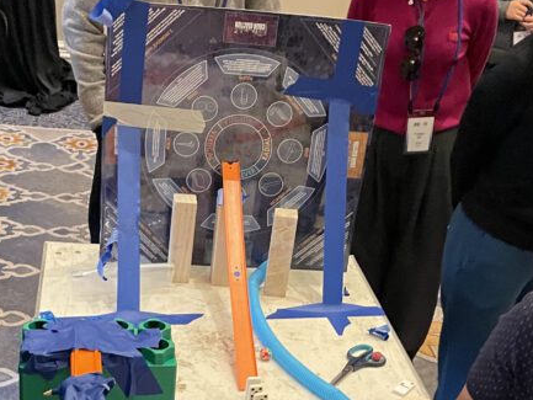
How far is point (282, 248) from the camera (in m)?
1.90
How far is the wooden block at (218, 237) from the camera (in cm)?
191.1
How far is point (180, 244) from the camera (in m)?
1.87
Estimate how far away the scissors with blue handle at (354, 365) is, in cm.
169.7
